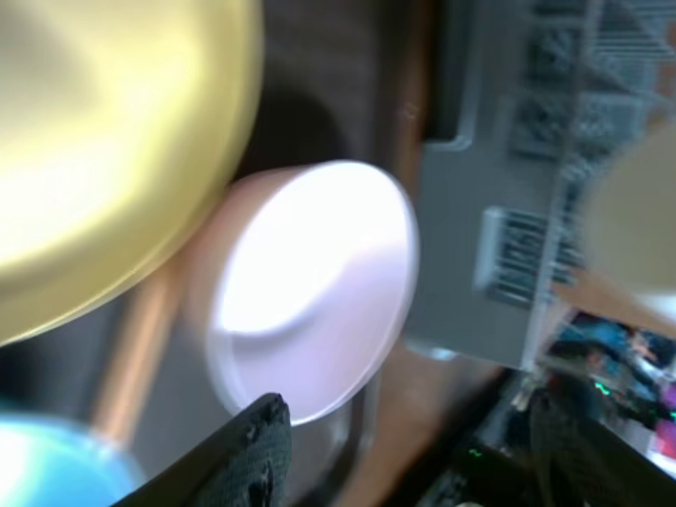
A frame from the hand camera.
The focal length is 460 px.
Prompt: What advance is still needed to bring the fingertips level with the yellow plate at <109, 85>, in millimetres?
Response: 87 mm

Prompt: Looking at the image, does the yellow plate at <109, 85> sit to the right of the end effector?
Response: no

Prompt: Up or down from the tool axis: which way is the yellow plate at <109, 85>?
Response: up

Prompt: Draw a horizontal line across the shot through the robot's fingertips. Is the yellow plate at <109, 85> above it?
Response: yes

